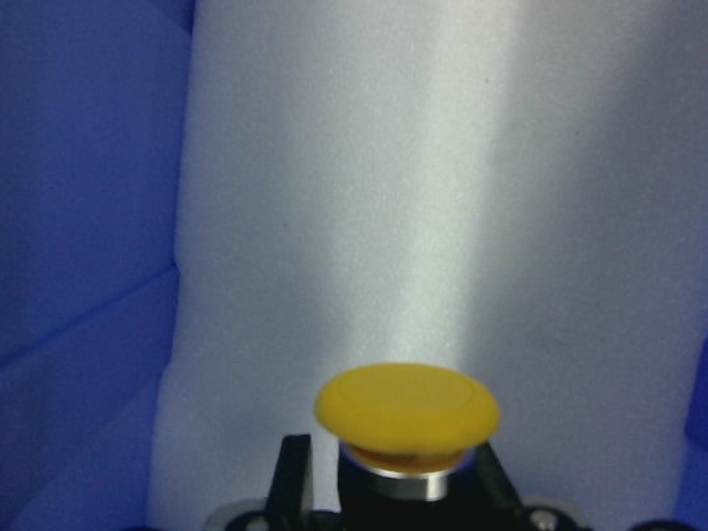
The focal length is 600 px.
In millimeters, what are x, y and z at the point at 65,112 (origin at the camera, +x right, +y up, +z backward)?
(-59, 31, -120)

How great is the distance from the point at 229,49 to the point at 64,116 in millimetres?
84

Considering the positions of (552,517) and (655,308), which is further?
(655,308)

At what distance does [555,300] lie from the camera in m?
0.21

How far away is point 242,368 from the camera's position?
21.2 centimetres

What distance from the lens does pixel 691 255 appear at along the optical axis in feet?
0.67

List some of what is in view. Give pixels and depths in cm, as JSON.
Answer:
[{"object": "yellow button", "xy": [404, 412], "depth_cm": 14.2}]

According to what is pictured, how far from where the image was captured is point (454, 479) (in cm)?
13.3

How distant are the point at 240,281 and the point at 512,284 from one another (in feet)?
0.30

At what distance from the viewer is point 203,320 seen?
0.685 ft

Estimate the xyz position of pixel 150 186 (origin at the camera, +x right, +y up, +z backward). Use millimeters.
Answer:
(-60, 23, -174)

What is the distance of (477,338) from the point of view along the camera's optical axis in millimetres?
210

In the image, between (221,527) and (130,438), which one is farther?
(130,438)

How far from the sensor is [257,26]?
0.624ft

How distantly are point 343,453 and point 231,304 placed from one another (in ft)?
0.27

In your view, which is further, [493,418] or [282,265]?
[282,265]

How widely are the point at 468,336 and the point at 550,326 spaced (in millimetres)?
28

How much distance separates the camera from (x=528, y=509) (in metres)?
0.12
